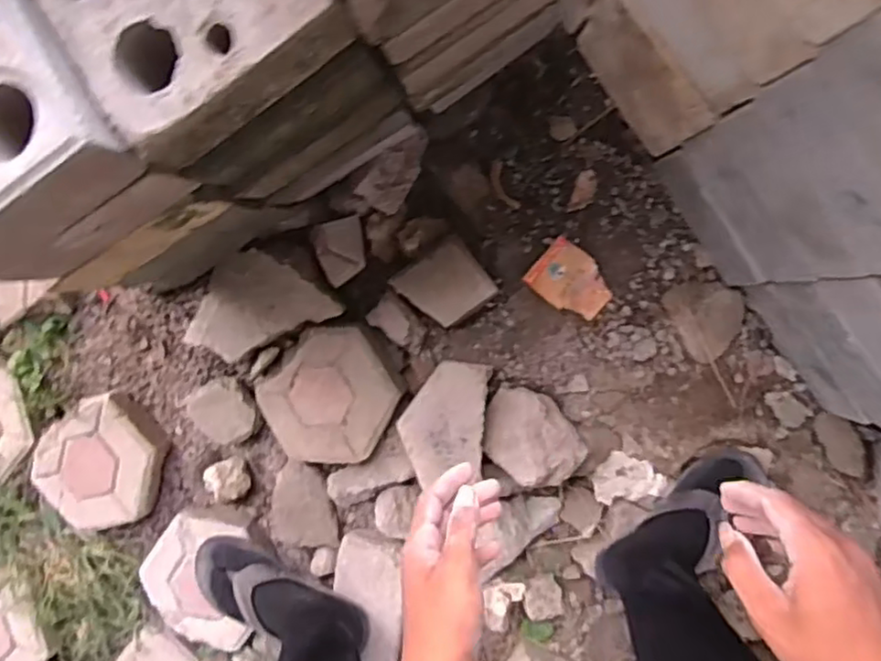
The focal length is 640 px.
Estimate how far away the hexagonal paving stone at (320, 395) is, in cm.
95.3
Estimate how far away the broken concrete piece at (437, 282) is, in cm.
92.7
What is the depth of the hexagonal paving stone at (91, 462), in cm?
100.4
